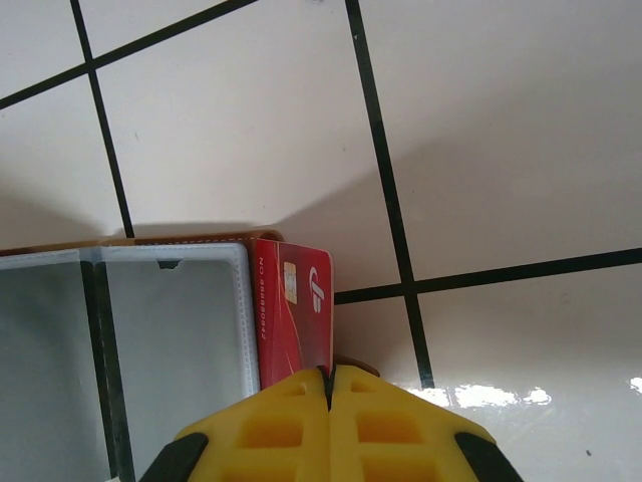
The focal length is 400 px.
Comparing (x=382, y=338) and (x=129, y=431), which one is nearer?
(x=382, y=338)

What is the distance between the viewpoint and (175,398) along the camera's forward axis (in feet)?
0.462

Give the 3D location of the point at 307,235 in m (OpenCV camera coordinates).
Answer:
(-0.004, -0.003, 0.129)

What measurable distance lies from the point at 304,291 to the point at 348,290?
29mm

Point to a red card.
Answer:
(296, 311)

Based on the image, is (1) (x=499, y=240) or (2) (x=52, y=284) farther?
(2) (x=52, y=284)

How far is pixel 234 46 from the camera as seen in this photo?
0.129 m

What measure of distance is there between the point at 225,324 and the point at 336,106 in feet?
0.259

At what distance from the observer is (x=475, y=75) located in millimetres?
108

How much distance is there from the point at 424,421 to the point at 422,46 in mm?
98

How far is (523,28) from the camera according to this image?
104mm

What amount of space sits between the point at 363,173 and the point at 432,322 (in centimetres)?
5.0

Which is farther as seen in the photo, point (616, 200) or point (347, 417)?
point (616, 200)

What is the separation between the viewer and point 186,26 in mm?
133

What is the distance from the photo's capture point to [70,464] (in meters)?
0.156

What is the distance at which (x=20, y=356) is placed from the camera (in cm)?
15.6

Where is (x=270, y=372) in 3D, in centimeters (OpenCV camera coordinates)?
(-1.6, 4.1, 12.7)

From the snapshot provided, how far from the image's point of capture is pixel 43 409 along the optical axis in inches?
6.13

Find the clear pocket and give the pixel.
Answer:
[171,341]
